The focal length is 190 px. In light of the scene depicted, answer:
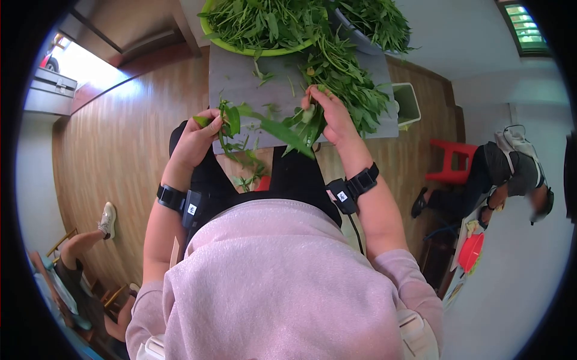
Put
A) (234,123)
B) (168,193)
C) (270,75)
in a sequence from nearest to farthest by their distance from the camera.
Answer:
(234,123) → (168,193) → (270,75)

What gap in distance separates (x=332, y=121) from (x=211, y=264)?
0.294m

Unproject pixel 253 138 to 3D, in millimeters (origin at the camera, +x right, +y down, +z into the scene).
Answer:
(-110, -92, 435)

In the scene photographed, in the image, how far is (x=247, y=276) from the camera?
0.556 feet

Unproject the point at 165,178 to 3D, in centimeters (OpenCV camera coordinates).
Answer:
(-22.9, 0.3, 26.1)

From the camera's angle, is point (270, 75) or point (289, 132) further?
point (270, 75)

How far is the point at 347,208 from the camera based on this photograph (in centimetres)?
33.1

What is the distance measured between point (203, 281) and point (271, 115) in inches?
15.66

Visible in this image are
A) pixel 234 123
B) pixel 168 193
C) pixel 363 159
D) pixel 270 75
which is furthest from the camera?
pixel 270 75

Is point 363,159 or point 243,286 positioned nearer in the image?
point 243,286

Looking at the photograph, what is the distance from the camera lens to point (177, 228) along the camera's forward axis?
0.260m

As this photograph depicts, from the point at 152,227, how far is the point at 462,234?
1580mm

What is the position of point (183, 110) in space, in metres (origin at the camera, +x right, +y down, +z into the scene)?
(-0.591, -0.343, 0.775)

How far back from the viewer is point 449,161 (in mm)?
1108

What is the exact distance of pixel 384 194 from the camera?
317mm

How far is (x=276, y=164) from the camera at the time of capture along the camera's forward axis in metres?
0.518

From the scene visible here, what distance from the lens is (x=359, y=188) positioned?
326 mm

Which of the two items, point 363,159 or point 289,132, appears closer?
point 289,132

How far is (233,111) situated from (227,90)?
0.804 ft

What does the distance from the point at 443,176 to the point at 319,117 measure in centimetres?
134.4

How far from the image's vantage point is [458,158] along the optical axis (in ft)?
3.302

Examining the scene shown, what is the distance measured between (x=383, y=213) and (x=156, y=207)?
1.336ft

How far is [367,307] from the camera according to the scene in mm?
154
